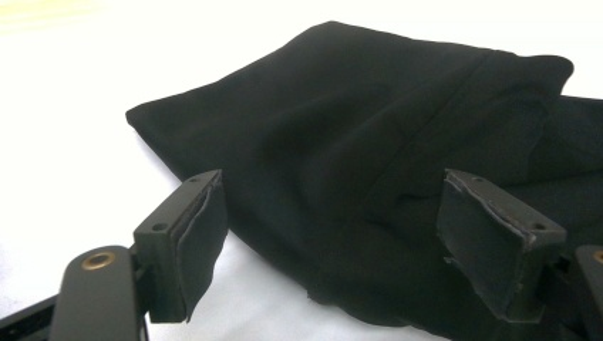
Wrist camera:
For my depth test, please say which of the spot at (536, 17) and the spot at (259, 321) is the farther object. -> spot at (536, 17)
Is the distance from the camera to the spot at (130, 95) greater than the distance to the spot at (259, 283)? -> yes
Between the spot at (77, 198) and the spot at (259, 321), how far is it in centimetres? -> 9.5
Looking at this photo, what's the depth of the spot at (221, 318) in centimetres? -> 11.3
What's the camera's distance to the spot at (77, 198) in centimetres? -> 13.4
